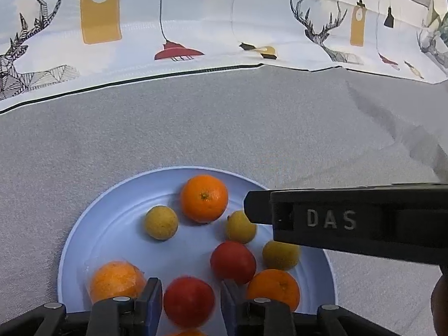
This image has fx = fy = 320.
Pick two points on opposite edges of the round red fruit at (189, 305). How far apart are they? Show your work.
Actual size ≈ 2.7 cm
Edge pixels: (189, 276), (189, 328)
Size in pixels = 328 − 276 = 52 px
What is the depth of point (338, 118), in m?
0.407
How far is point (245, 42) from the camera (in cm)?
50.3
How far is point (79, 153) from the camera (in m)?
0.287
